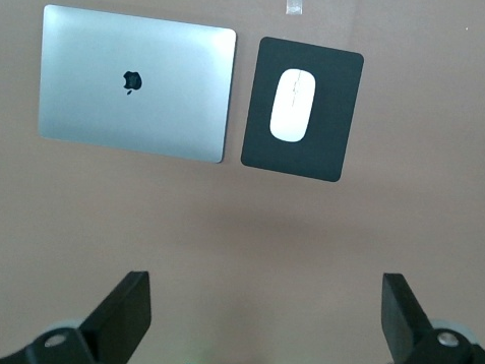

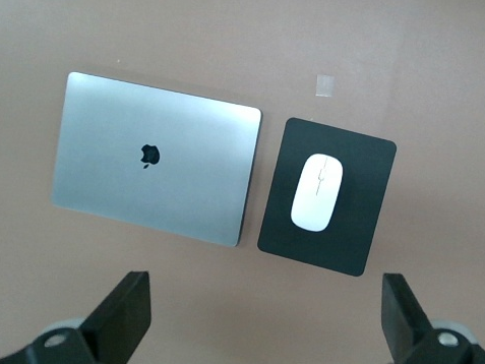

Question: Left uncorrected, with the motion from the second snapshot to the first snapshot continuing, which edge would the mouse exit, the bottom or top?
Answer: Top

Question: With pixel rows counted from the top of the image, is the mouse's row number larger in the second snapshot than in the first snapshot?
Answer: Yes

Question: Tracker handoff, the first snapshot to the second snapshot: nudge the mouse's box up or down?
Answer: Down

